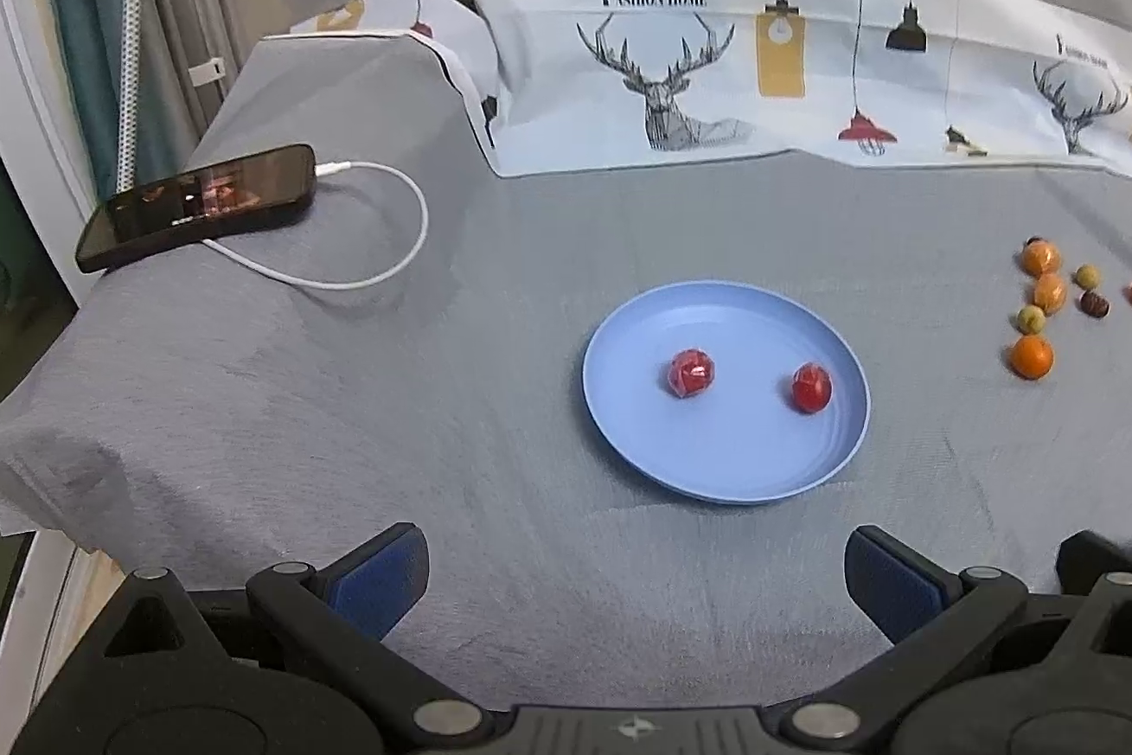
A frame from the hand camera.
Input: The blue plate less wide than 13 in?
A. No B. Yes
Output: B.
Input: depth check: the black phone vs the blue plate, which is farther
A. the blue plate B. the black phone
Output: A.
